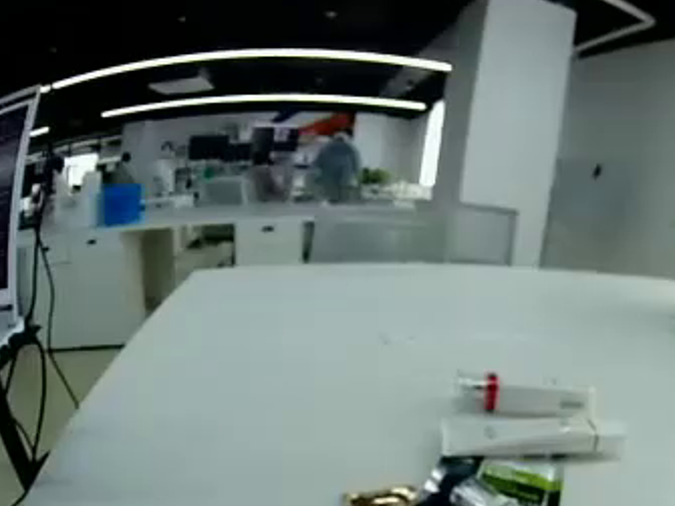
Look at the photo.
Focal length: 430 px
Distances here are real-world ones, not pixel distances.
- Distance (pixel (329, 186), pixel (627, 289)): 3.38 m
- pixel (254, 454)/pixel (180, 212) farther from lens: pixel (180, 212)
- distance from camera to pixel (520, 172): 2.76 m
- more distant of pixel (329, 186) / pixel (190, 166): pixel (190, 166)
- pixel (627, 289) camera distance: 1.06 m
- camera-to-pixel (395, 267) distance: 1.18 m
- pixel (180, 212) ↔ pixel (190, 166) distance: 2.49 m
